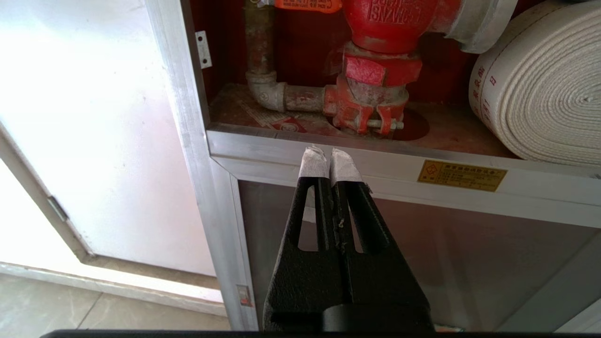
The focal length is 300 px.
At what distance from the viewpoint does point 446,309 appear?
0.535m

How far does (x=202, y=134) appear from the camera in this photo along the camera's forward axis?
38.1 centimetres

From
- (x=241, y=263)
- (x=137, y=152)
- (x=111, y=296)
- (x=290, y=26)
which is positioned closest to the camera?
(x=290, y=26)

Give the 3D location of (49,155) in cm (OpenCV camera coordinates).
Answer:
(-65.2, -2.9, 79.7)

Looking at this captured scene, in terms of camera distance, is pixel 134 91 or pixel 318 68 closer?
pixel 318 68

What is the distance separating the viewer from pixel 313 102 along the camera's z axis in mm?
407

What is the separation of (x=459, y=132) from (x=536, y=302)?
0.318 meters

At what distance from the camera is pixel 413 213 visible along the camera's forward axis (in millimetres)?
403

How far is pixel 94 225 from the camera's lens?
97.9 cm

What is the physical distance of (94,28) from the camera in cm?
55.1

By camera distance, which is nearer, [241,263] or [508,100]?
[508,100]

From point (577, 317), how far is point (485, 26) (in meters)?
0.494

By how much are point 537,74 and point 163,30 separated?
0.383 meters

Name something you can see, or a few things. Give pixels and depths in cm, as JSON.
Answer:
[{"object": "yellow plate", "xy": [461, 174], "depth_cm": 35.2}]

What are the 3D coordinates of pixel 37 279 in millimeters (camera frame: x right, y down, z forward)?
(-1046, 451, 1217)

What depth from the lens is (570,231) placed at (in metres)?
0.377

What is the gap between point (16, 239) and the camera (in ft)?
3.495

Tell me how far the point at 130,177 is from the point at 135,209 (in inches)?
5.22
